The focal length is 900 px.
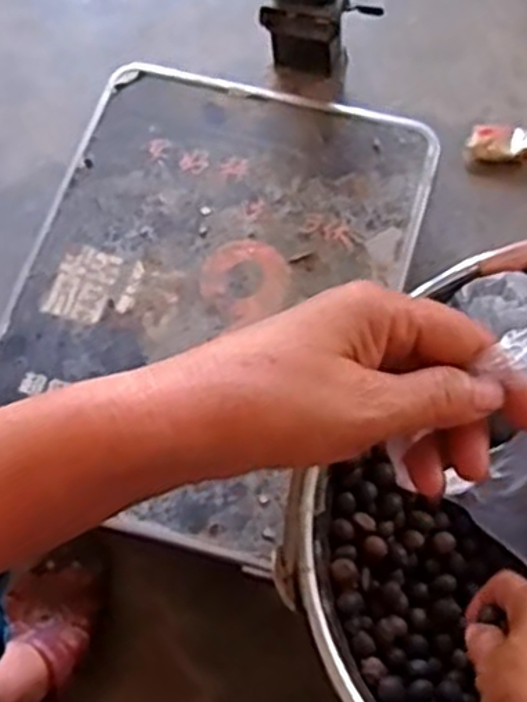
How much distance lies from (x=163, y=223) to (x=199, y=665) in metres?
0.37

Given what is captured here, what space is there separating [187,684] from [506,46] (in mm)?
708

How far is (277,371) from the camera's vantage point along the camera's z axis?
0.28m

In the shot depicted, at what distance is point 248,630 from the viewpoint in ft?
2.40

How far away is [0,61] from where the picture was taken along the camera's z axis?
1.01 metres

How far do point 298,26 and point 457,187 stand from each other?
0.711 feet

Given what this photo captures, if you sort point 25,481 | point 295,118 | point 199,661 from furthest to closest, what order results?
point 295,118 → point 199,661 → point 25,481

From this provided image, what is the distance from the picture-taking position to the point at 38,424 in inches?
10.90

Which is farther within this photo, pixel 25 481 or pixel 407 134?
pixel 407 134

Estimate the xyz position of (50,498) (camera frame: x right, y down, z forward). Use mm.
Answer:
(-64, 45, 277)

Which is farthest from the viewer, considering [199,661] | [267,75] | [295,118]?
[267,75]

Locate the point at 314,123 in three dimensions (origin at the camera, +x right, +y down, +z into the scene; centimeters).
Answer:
(4.7, -20.4, 80.7)

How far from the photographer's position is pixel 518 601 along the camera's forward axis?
428 mm

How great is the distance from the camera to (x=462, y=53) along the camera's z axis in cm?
94.7

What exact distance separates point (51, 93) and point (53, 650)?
1.933 ft

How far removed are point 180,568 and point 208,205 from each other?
313mm

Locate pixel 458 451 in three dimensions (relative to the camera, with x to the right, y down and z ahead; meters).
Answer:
(0.072, 0.037, 0.326)

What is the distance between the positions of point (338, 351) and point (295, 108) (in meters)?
0.57

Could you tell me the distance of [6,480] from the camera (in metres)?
0.28

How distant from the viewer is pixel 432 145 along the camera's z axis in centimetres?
78.9

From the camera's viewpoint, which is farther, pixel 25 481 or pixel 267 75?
pixel 267 75

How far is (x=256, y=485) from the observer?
2.248ft
